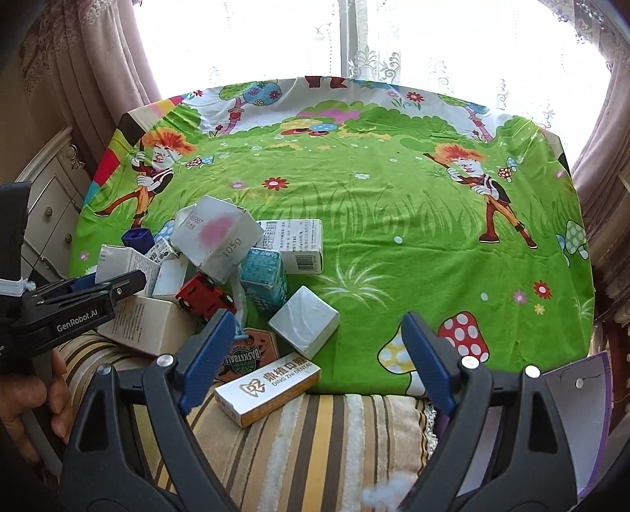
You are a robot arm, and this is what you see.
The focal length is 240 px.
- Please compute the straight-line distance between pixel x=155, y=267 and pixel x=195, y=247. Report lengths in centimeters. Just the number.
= 7.1
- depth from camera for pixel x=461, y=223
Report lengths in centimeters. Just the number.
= 28.0
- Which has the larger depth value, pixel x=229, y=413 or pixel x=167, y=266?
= pixel x=167, y=266
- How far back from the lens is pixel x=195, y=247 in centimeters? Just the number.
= 19.6
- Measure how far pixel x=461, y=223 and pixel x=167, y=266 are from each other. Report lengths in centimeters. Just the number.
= 35.7
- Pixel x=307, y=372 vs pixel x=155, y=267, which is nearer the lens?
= pixel x=307, y=372
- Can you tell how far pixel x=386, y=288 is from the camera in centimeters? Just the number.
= 23.3
